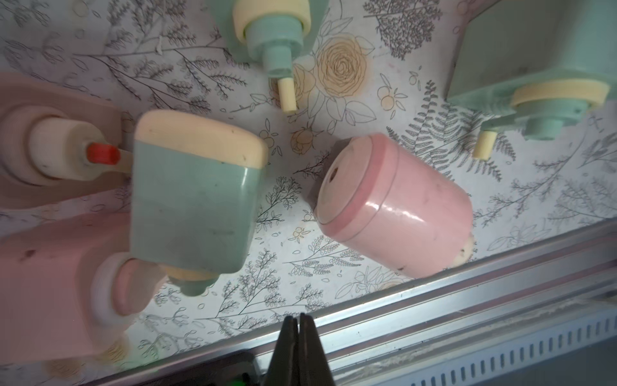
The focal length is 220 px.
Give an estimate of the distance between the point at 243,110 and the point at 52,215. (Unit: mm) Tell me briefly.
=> Estimated: 162 mm.
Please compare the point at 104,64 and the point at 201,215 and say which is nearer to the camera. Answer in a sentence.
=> The point at 201,215 is closest.
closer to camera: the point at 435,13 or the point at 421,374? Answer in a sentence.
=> I'd say the point at 435,13.
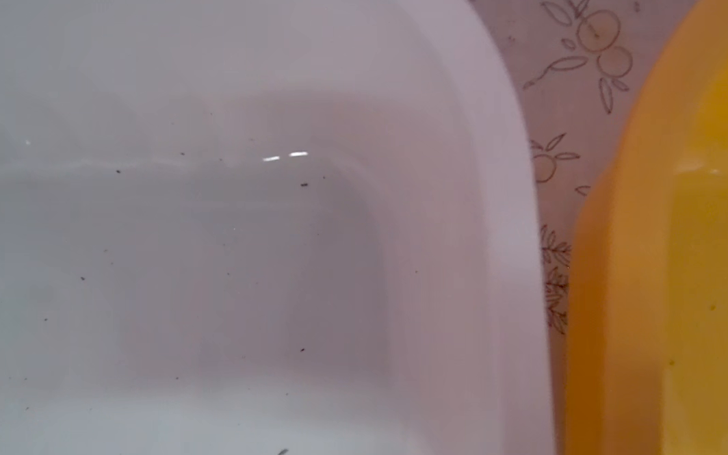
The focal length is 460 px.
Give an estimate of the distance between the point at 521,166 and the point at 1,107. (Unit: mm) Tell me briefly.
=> Estimated: 144 mm.
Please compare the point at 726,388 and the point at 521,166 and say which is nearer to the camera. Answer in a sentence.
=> The point at 521,166 is closest.
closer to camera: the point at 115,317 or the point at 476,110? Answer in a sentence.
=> I'd say the point at 476,110.
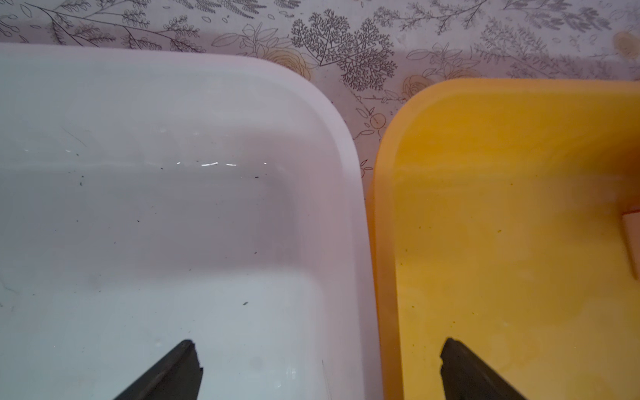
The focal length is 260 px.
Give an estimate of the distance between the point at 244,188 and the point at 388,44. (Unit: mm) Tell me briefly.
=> Estimated: 152 mm.
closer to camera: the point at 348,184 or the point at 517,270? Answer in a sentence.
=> I'd say the point at 348,184.
